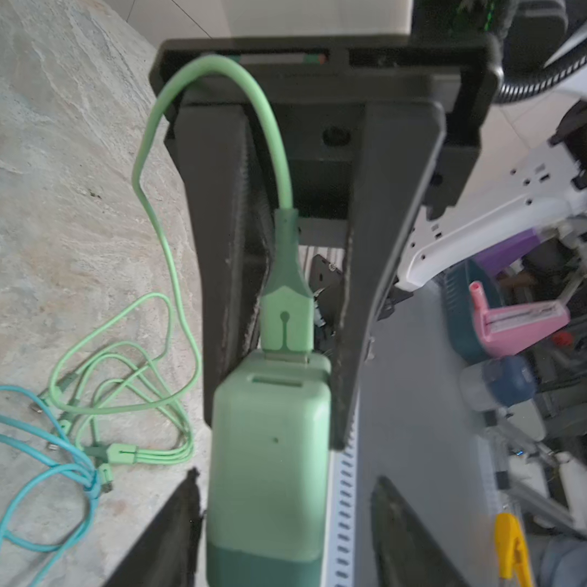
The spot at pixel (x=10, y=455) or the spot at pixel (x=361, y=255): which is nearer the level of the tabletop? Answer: the spot at pixel (x=10, y=455)
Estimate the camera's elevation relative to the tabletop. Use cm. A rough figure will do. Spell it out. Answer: thirty-five centimetres
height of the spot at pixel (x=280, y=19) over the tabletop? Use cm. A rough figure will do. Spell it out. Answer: thirty-one centimetres
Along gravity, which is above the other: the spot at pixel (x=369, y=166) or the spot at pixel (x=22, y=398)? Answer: the spot at pixel (x=369, y=166)
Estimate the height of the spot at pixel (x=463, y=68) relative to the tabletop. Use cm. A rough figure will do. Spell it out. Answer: thirty-four centimetres
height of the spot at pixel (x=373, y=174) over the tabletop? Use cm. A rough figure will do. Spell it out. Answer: thirty-one centimetres
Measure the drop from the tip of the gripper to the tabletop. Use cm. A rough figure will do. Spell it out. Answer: twenty-six centimetres
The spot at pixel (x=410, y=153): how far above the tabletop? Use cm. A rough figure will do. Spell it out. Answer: thirty-two centimetres
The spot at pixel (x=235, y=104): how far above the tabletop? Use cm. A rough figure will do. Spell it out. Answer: twenty-nine centimetres
